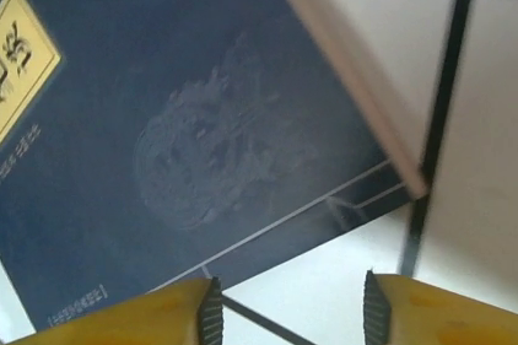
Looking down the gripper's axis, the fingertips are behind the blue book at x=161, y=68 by 5.7 cm.
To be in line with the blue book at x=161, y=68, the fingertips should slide 3.5 cm left.
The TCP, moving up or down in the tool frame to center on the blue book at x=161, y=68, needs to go 2.7 cm up.
